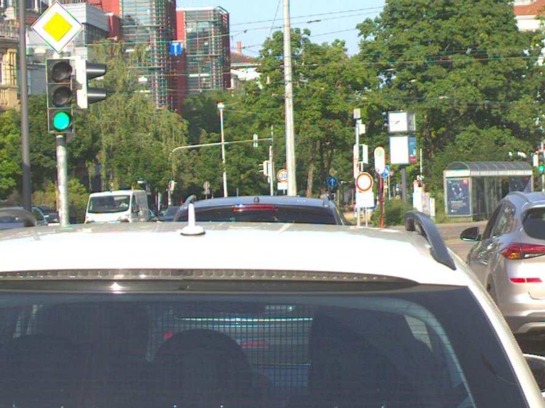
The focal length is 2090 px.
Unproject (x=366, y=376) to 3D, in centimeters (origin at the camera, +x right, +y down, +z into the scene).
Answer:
(17, 31, 371)

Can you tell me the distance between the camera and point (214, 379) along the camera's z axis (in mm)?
3878

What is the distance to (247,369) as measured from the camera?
385 cm

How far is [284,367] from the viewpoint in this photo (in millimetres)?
3695

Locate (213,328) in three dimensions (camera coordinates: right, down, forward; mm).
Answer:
(-109, 229, 3854)

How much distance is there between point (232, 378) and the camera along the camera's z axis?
3.80 meters

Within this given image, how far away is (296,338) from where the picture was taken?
152 inches

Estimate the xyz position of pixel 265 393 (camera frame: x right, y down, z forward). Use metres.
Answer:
(-0.01, 0.34, 3.78)

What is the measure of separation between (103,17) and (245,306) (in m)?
19.3

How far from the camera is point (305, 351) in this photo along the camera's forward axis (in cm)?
356

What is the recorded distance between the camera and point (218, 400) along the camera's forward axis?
357 centimetres

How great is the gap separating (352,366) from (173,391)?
1.03 feet

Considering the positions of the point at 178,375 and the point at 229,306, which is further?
the point at 229,306

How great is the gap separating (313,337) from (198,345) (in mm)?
213

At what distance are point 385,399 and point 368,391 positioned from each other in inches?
1.8

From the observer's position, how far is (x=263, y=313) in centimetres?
388

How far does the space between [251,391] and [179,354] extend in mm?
289

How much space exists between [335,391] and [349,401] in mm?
87

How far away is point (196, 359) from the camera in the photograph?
12.2ft

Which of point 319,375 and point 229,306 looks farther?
point 229,306
